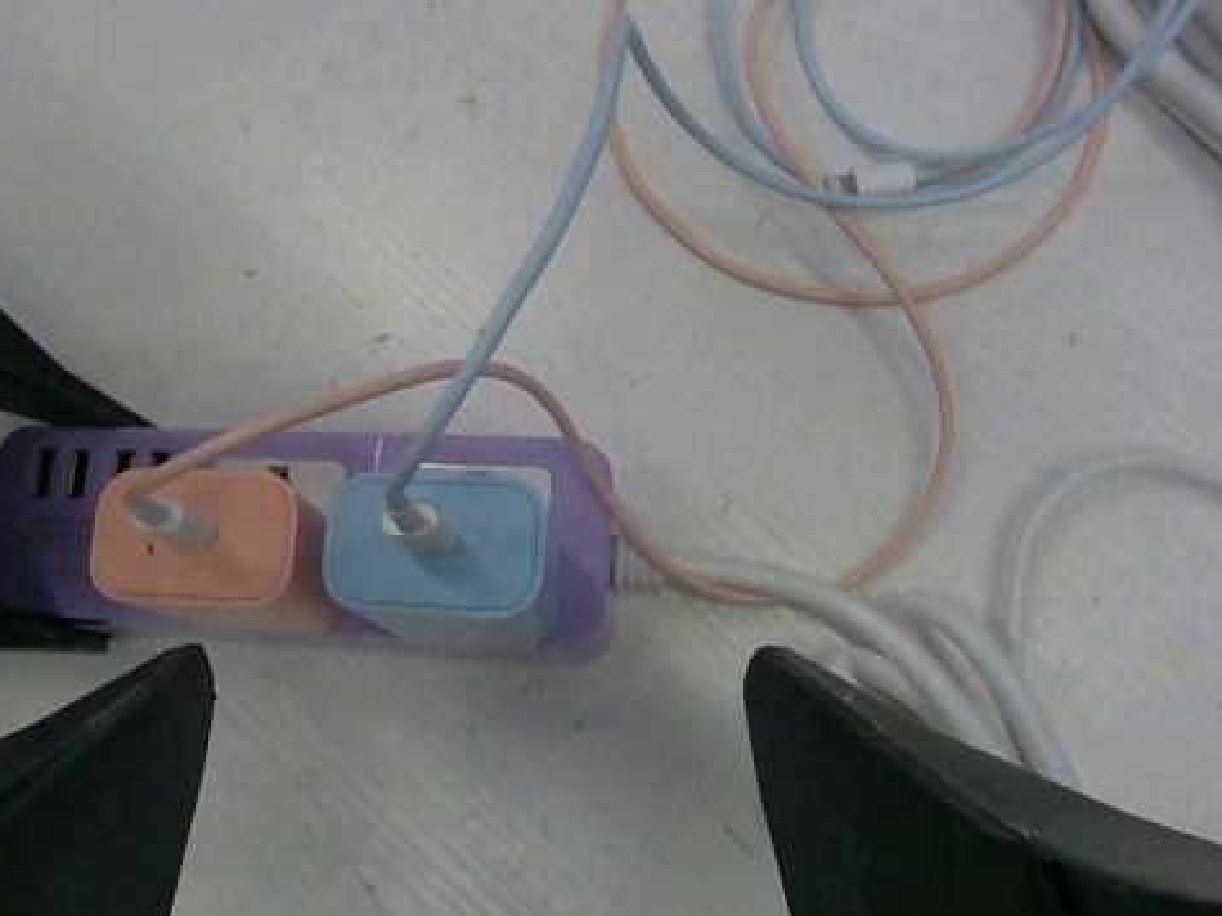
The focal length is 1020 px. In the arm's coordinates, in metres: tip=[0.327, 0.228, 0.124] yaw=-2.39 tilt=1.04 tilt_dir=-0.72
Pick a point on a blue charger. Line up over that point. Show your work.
Blue charger: pixel (492, 593)
Going straight down, the gripper lands at: (557, 689)
Offset right in the image ~ -0.001 m
Offset up in the image ~ 0.015 m
Image right, in the arm's axes = (cos(yaw), sin(yaw)) = (cos(-2.39), sin(-2.39)) = (-0.731, -0.683)
Image up, in the arm's axes = (-sin(yaw), cos(yaw)) = (0.683, -0.731)
Move = offset right * image right + offset up * image up = -0.001 * (-0.731, -0.683) + 0.015 * (0.683, -0.731) = (0.011, -0.010) m
New position = tip + move = (0.327, 0.228) + (0.011, -0.010) = (0.338, 0.218) m
Distance to move = sqrt(0.011**2 + (-0.010)**2) = 0.015 m
Lined up before the move (within 0.02 m)? 0.015 < 0.02, so yes
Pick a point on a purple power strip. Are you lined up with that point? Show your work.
Purple power strip: pixel (50, 472)
Going straight down, the gripper lands at: (557, 689)
Offset right in the image ~ -0.123 m
Offset up in the image ~ 0.053 m
Image right, in the arm's axes = (cos(yaw), sin(yaw)) = (cos(-2.39), sin(-2.39)) = (-0.731, -0.683)
Image up, in the arm's axes = (-sin(yaw), cos(yaw)) = (0.683, -0.731)
Move = offset right * image right + offset up * image up = -0.123 * (-0.731, -0.683) + 0.053 * (0.683, -0.731) = (0.126, 0.045) m
New position = tip + move = (0.327, 0.228) + (0.126, 0.045) = (0.453, 0.273) m
Distance to move = sqrt(0.126**2 + 0.045**2) = 0.134 m
Lined up (within 0.02 m)? 0.134 >= 0.02, so no
